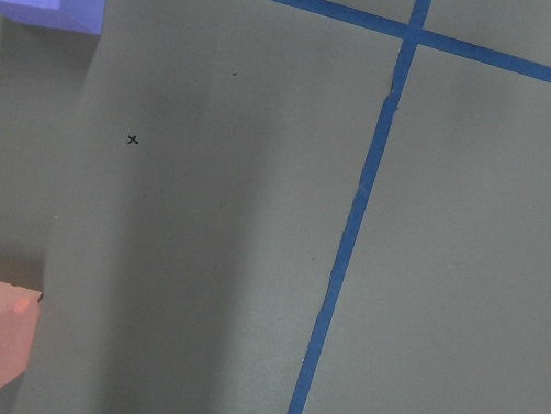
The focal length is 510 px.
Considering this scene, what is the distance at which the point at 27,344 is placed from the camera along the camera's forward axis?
1.215 ft

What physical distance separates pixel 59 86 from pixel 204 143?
0.354 feet

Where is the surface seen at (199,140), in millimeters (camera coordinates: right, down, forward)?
(-53, -47, 356)

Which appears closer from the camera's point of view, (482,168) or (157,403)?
(482,168)

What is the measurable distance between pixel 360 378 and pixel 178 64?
0.842ft

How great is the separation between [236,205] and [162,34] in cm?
12.8

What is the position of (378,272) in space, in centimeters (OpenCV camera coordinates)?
(7.3, 4.7, 35.8)

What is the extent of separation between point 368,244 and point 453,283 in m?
0.07

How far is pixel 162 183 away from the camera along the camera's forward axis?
0.36 m

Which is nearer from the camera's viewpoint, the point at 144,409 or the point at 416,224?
the point at 416,224

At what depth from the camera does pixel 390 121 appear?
0.35 meters

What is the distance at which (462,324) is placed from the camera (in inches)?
14.07

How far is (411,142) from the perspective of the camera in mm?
348

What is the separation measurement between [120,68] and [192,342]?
199mm

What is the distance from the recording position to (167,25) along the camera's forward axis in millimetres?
350

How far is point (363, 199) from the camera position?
13.91 inches

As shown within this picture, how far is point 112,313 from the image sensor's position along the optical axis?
0.37 m

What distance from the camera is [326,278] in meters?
0.36

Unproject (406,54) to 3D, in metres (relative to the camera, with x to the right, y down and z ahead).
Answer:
(0.090, -0.105, 0.342)

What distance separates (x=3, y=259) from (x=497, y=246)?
0.35 metres

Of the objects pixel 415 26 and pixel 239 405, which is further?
pixel 239 405
